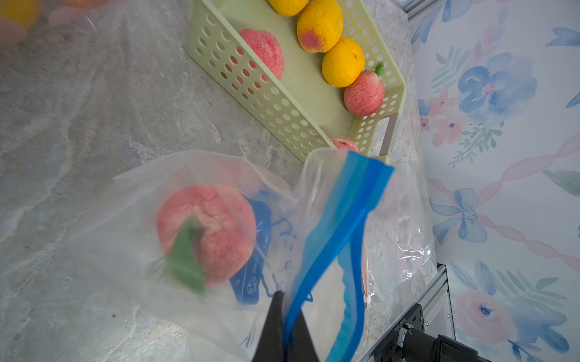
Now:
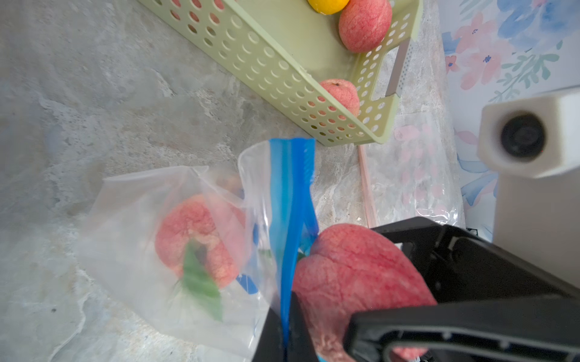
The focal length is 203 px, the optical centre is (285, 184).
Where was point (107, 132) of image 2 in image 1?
[172, 168]
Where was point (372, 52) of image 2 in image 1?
[368, 116]
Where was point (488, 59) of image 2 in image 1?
[452, 125]
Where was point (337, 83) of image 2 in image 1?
[344, 142]
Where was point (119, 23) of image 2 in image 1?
[190, 86]
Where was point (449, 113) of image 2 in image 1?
[423, 164]
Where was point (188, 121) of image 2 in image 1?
[230, 162]
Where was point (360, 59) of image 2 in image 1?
[358, 120]
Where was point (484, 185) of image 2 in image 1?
[450, 226]
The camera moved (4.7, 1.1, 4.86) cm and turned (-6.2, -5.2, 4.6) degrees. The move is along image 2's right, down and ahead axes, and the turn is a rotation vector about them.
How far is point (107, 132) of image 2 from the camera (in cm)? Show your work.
Match in image 1: (172, 168)
Lens distortion: small
Without the rotation = (172, 168) rotated by (6.2, 5.2, -4.6) degrees = (192, 155)
Disparity in x = 192 - 107 = 85 px
Pixels from centre = 192 - 285 = -93 px
Depth = (focal length * move right - pixels from centre * move ahead) / disparity = (203 * 4.7 - (-93) * 4.86) / 85 = (954.1 - (-451.98)) / 85 = 1406.08 / 85 = 16.5 cm
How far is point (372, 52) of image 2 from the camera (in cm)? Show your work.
Match in image 1: (368, 116)
Lens distortion: small, but non-square pixels can throw off triangulation
Depth by eye ≈ 29.5 cm
